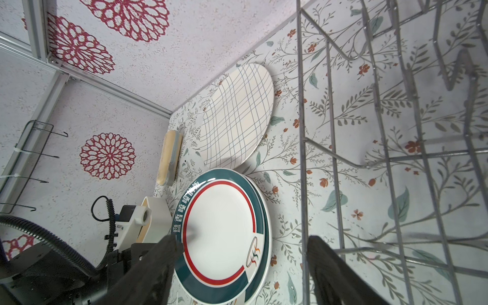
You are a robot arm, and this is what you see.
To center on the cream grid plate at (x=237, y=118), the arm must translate left.
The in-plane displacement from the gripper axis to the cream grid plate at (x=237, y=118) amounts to 1 centimetre to the left and 3 centimetres down.
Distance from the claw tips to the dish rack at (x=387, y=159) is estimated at 18 centimetres.
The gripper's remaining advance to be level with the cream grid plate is 33 centimetres.
